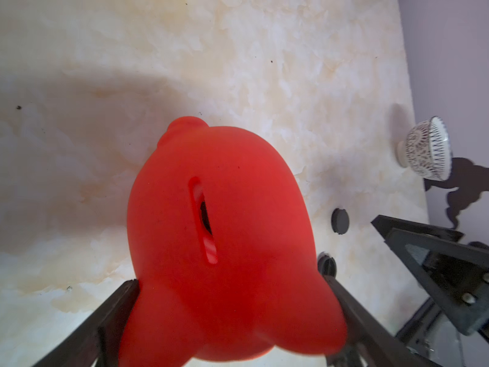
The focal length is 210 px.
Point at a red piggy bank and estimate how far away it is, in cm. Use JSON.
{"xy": [244, 255], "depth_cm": 8.0}
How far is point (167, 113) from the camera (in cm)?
18.7
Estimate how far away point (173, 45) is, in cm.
19.6
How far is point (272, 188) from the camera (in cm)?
8.6
